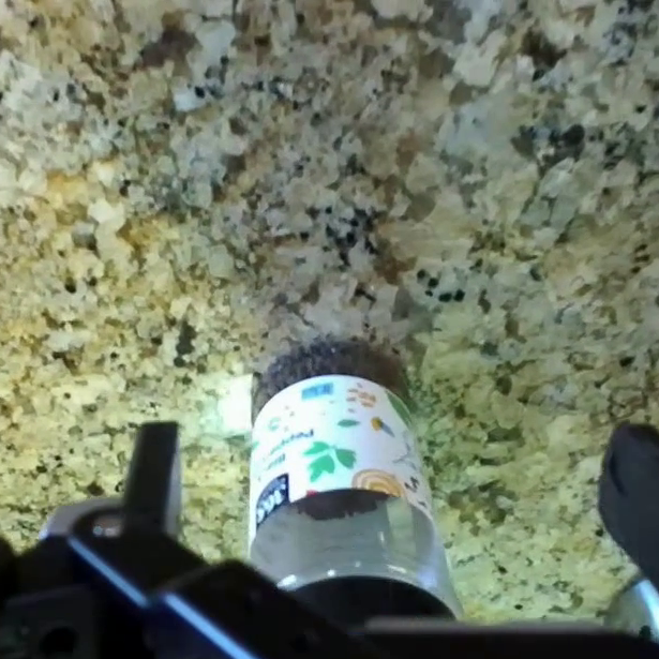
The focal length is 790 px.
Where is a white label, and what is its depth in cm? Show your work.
Position in the image: (332, 424)
Edges: (250, 466), (415, 438)
Span in the image = √((415 - 250)² + (466 - 438)²) = 167 px
Real span ≈ 6.2 cm
Distance from the camera = focal length × real span / span in the image = 790 × 6.2 / 167 = 29.3 cm
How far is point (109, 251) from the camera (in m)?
0.309
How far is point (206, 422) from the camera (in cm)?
35.6
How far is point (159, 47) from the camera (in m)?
0.267
